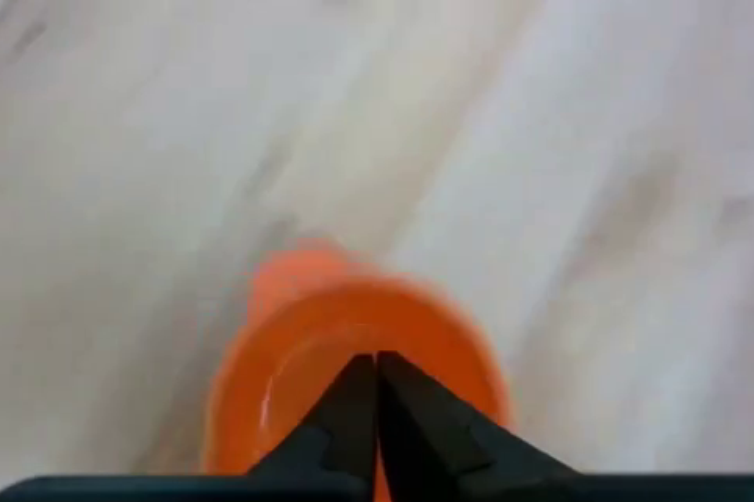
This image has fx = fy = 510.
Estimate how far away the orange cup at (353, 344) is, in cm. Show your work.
Real size: about 6.6 cm
Edges: (220, 369), (471, 323)
Size in pixels = sqrt((471 - 220)^2 + (369 - 323)^2) = 255 px
Depth = focal length * real size / size in pixels = 510 * 6.6 / 255 = 13.2 cm
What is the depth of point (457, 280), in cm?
13.7
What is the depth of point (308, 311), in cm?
13.1
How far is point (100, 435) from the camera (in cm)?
12.4
